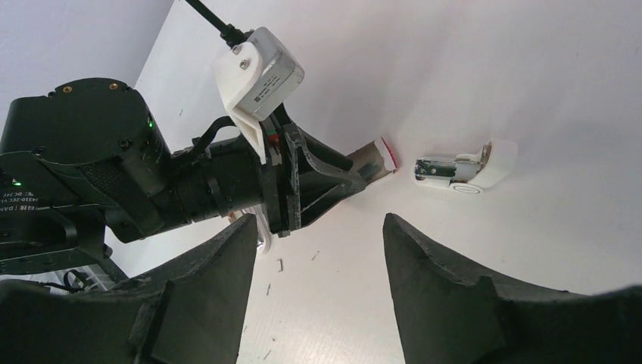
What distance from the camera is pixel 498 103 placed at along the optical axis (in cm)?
28.2

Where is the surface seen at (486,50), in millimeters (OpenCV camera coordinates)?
(152, -123, 301)

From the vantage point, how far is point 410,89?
0.333 meters

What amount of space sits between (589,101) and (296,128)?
22.4 centimetres

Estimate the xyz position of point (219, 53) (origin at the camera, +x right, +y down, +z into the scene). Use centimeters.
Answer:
(-17.8, -21.9, 55.1)

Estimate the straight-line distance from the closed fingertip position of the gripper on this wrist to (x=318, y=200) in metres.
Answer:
0.137

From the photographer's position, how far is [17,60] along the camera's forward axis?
59.8cm

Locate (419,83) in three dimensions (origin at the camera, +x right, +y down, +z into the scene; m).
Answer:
(0.097, -0.100, 0.329)

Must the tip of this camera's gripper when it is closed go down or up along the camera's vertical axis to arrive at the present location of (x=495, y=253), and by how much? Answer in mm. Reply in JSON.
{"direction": "down", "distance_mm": 38}

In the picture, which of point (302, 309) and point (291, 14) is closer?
point (302, 309)

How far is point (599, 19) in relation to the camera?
0.258 metres

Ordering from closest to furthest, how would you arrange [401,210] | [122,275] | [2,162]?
[2,162] → [401,210] → [122,275]

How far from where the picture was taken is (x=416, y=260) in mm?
98

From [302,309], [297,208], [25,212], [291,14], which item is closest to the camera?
[25,212]

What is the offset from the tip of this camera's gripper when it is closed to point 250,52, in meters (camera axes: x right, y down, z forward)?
(-0.038, -0.088, 0.027)

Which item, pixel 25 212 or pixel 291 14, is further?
pixel 291 14

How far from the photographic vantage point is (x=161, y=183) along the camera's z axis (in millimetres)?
207

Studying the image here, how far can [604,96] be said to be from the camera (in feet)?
0.793

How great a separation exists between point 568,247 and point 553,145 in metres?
0.078

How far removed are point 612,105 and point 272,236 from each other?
1.075 ft

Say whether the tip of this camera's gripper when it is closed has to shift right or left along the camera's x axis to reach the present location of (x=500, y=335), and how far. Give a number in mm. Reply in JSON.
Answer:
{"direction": "right", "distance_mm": 32}

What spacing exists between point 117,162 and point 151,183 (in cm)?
3.3

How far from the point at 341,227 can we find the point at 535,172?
175mm

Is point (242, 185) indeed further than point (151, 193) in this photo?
Yes

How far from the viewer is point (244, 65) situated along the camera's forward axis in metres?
0.173

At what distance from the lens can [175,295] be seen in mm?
66

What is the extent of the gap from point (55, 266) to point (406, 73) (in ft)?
1.116
